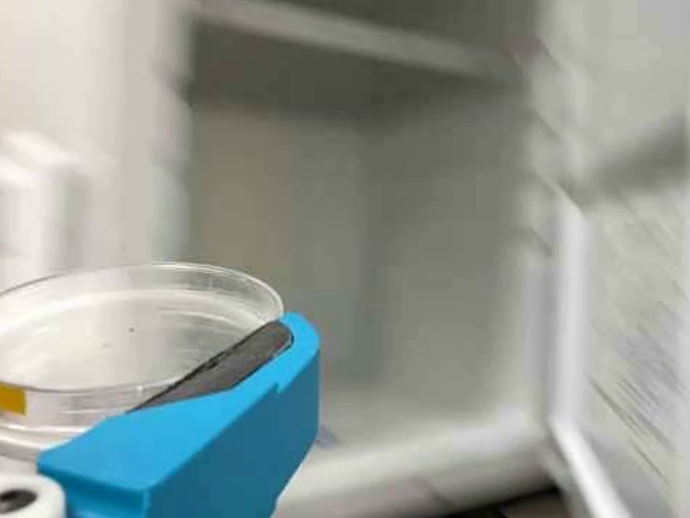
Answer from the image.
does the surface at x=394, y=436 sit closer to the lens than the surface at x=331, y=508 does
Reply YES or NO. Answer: NO
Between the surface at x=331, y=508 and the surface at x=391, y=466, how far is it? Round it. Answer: approximately 4 centimeters
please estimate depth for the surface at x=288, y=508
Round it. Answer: approximately 33 centimeters
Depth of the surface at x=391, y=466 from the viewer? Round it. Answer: approximately 36 centimeters
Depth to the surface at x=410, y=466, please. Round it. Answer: approximately 36 centimeters
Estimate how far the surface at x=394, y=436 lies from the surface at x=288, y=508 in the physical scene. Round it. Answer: approximately 9 centimeters
